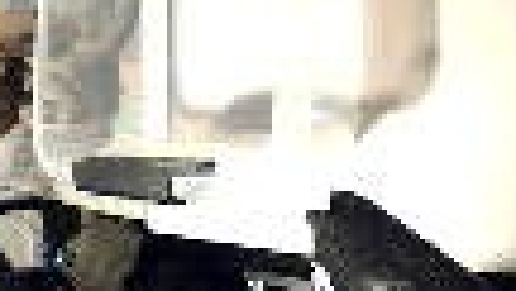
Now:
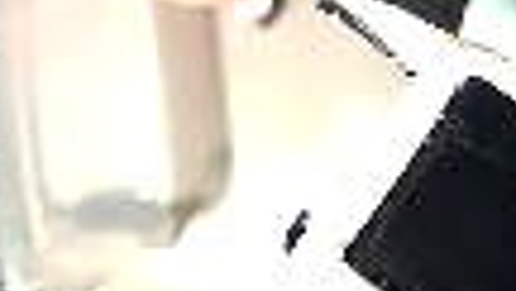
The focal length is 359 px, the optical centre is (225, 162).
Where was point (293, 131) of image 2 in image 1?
[506, 37]
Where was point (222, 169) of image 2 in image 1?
[427, 66]
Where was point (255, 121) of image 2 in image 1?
[468, 25]
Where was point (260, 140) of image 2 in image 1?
[472, 43]
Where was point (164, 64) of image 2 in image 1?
out of view
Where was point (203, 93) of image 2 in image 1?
out of view
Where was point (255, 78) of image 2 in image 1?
out of view
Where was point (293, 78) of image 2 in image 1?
out of view
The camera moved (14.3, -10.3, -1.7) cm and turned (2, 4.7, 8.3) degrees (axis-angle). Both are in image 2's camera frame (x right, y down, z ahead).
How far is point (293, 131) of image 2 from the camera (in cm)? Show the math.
In image 1: (506, 37)
Lens distortion: too large to triangulate
Depth by eye ~ 28.2 cm
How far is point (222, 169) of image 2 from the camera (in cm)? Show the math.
In image 1: (427, 66)
Lens distortion: too large to triangulate
Depth by eye ~ 32.1 cm
